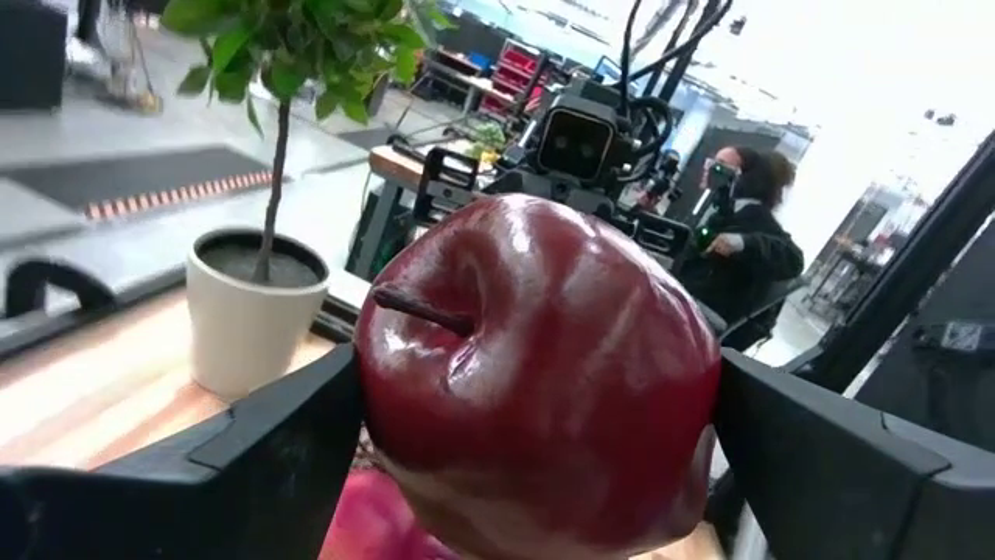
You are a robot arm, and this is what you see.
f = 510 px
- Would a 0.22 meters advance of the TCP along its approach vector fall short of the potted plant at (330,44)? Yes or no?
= yes
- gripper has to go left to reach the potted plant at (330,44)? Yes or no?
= yes
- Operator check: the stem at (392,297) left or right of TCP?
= left
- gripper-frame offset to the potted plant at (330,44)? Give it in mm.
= left: 131; up: 94; forward: 291
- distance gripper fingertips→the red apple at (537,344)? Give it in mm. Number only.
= 30
